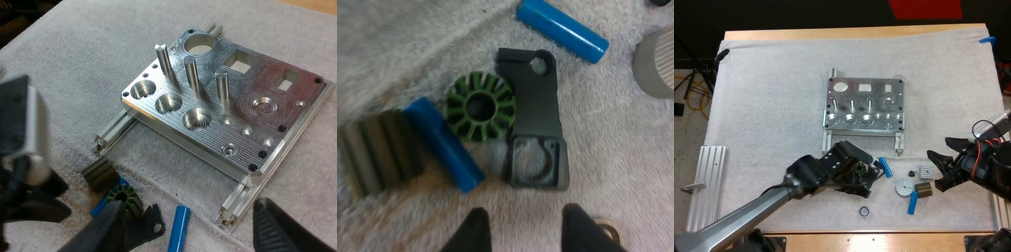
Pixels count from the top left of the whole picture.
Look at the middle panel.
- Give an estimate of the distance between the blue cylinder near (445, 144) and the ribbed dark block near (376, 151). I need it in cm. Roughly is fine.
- 4 cm.
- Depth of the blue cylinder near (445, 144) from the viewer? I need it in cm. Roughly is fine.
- 19 cm.
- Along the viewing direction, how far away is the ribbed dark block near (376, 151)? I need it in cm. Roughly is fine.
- 17 cm.
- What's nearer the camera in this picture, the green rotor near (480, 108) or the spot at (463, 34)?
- The green rotor near (480, 108).
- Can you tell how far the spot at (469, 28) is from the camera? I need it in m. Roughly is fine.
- 0.21 m.
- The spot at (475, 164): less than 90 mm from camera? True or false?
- False.
